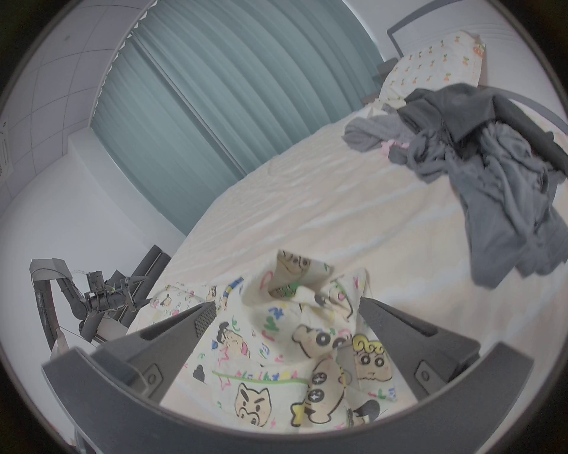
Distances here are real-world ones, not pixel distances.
Please compute the straight-line distance between the point at 344,272 and the point at 179,175.
211.1 cm.
Is the point at 251,144 further back in the scene than the point at 186,293? Answer yes or no.
Yes.
What depth would a depth sensor at the camera report for the point at 354,107?
107.3 cm.
depth of the point at 172,196
183.6 cm.
How far away does the point at 352,225 sit from the point where this was shot?
21.7 cm.
Based on this photo, what's the distance between the point at 172,196 and the point at 354,107?
242.0 cm.
